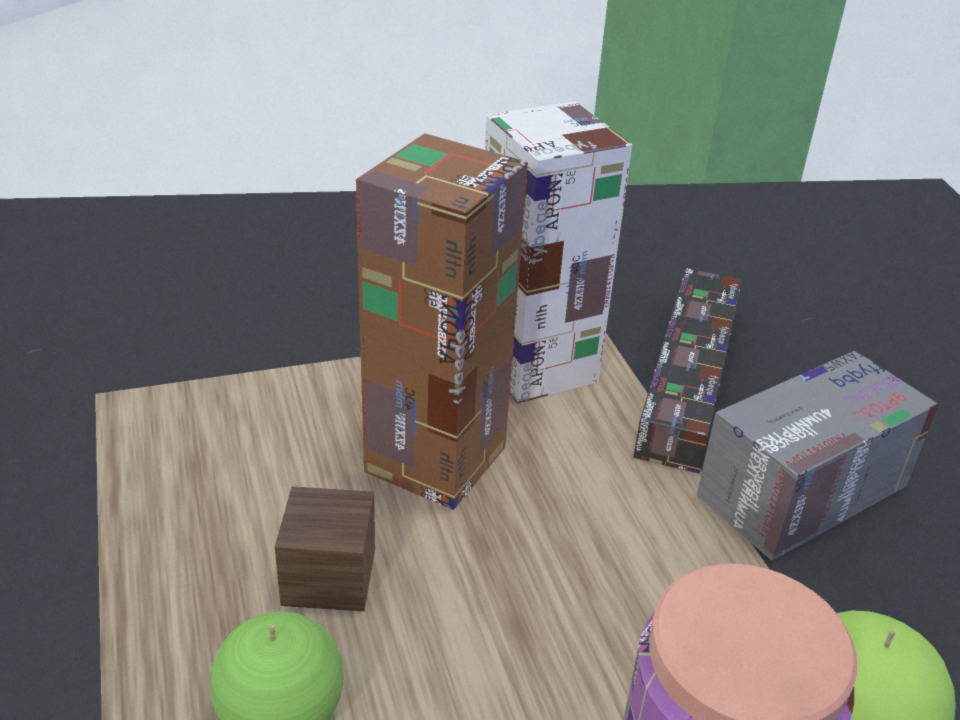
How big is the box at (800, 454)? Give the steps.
True size ~ 15.3 cm
Edge pixels: (709, 505), (916, 390)
Size in the image = sqrt((916 - 709)**2 + (505 - 390)**2) = 237 px
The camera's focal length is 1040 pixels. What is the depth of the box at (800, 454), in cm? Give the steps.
Distance = focal length * true size / size in the image = 1040 * 15.3 / 237 = 67.1 cm
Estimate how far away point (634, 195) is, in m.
1.041
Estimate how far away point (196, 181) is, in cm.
264.7
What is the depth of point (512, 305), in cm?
64.7
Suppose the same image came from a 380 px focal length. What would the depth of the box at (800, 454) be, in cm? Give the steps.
Distance = focal length * true size / size in the image = 380 * 15.3 / 237 = 24.5 cm
